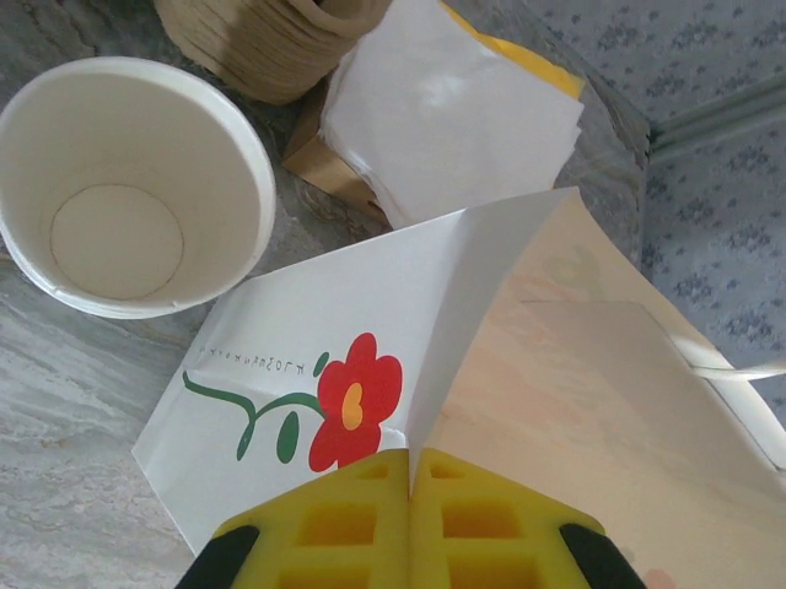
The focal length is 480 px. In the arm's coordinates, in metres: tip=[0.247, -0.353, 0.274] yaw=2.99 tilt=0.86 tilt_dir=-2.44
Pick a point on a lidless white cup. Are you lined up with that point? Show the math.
Lidless white cup: pixel (138, 184)
Spot straight below the gripper: (163, 408)
Offset right in the picture ≈ -0.027 m
Offset up in the picture ≈ 0.117 m
Picture right, in the arm's axes = (cos(yaw), sin(yaw)) = (cos(2.99), sin(2.99)) = (-0.989, 0.151)
Picture up, in the arm's axes = (-sin(yaw), cos(yaw)) = (-0.151, -0.989)
Move = offset right × picture right + offset up × picture up = -0.027 × (-0.989, 0.151) + 0.117 × (-0.151, -0.989) = (0.009, -0.120) m
Goal = tip + move = (0.247, -0.353) + (0.009, -0.120) = (0.256, -0.473) m
Length of the move = √(0.009² + (-0.120)²) = 0.120 m
Lined up (within 0.02 m)? 0.120 ≥ 0.02, so no
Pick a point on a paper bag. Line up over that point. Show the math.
Paper bag: pixel (381, 330)
Spot straight below the gripper: (163, 408)
Offset right in the picture ≈ 0.014 m
Offset up in the picture ≈ 0.032 m
Picture right, in the arm's axes = (cos(yaw), sin(yaw)) = (cos(2.99), sin(2.99)) = (-0.989, 0.151)
Picture up, in the arm's axes = (-sin(yaw), cos(yaw)) = (-0.151, -0.989)
Move = offset right × picture right + offset up × picture up = 0.014 × (-0.989, 0.151) + 0.032 × (-0.151, -0.989) = (-0.019, -0.030) m
Goal = tip + move = (0.247, -0.353) + (-0.019, -0.030) = (0.228, -0.383) m
Length of the move = √((-0.019)² + (-0.030)²) = 0.036 m
Lined up to begin with (within 0.02 m)? 0.036 ≥ 0.02, so no
